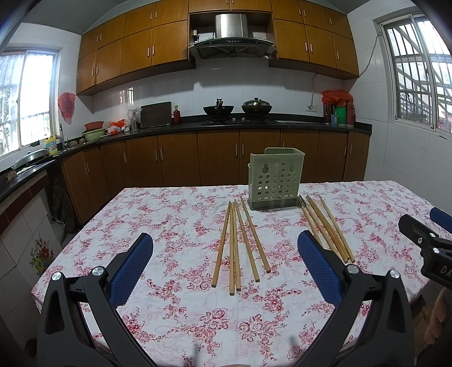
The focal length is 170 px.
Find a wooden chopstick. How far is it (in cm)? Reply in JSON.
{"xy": [250, 222], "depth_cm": 37.2}
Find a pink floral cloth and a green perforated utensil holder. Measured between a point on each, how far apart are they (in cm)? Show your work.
Pink floral cloth: at (184, 321), depth ≈ 16.7 cm
Green perforated utensil holder: at (275, 171), depth ≈ 39.0 cm
Gap in the image plane ≈ 26.5 cm
Depth gap = 39.0 − 16.7 = 22.3 cm
Straight-line distance = √(gap in the image plane² + depth gap²) = √(26.5² + 22.3²) = 34.6 cm
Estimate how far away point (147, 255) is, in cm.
10.1
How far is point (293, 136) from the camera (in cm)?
148.1
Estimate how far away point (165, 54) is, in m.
1.341
